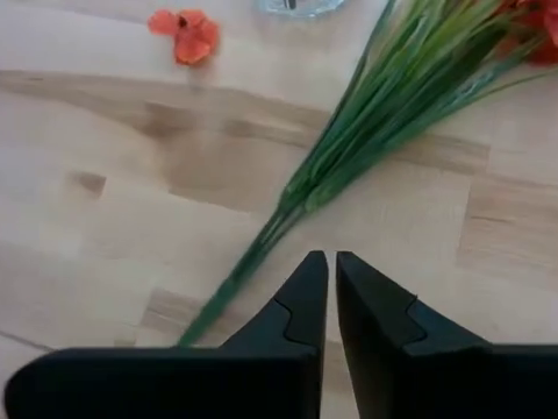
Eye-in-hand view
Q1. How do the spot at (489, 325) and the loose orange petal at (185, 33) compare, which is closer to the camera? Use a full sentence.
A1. Of the two, the spot at (489, 325) and the loose orange petal at (185, 33), the one nearest the camera is the spot at (489, 325).

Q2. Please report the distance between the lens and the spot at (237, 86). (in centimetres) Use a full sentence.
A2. From the lens, the spot at (237, 86) is about 19.2 centimetres away.

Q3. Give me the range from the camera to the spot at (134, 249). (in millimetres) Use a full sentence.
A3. The estimated depth of the spot at (134, 249) from the camera is 186 millimetres.

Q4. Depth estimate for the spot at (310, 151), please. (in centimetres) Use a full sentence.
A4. Along the camera's viewing axis, the spot at (310, 151) is 17.5 centimetres out.

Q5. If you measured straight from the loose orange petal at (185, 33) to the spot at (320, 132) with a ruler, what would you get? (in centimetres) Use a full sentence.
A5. A straight line from the loose orange petal at (185, 33) to the spot at (320, 132) would be 9.1 centimetres long.

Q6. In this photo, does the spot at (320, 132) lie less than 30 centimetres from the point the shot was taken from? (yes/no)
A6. Yes

